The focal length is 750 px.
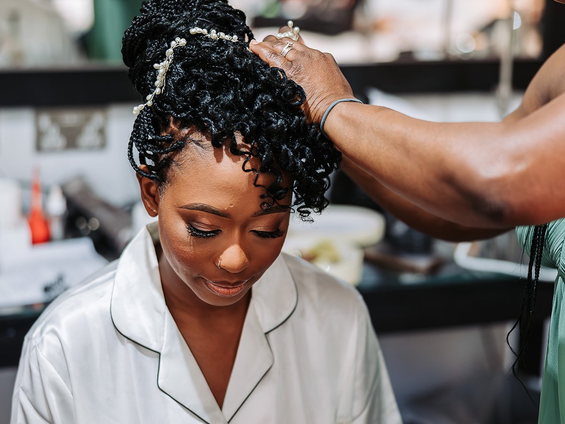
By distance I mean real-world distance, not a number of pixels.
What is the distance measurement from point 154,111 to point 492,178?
0.47 meters

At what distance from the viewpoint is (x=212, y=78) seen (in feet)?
3.22

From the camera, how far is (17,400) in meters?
1.14

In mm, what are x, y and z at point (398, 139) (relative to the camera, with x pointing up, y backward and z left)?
(83, -859, -135)

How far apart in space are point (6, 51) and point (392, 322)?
1.31 metres

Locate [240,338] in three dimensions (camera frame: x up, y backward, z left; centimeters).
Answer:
(-21, -123, 7)

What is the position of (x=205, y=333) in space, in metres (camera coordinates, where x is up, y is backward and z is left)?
(-0.20, -1.25, 0.13)

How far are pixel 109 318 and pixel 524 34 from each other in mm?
1873

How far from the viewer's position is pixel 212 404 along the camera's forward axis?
1172 millimetres

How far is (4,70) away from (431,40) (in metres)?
1.33

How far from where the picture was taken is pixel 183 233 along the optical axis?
1038 mm

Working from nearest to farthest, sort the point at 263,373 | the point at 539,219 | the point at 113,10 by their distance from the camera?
the point at 539,219
the point at 263,373
the point at 113,10

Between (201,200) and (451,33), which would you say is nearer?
(201,200)

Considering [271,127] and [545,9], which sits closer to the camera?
[271,127]

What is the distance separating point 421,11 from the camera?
2.44 m

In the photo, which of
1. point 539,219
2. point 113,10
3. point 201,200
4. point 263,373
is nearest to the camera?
point 539,219

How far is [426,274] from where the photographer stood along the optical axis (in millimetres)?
1861

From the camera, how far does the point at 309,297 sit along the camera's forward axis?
51.6 inches

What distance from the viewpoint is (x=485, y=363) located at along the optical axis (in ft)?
8.66

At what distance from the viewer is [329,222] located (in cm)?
203

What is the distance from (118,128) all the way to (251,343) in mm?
1181

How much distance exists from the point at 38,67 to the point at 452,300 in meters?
1.29

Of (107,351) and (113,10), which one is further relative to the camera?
(113,10)
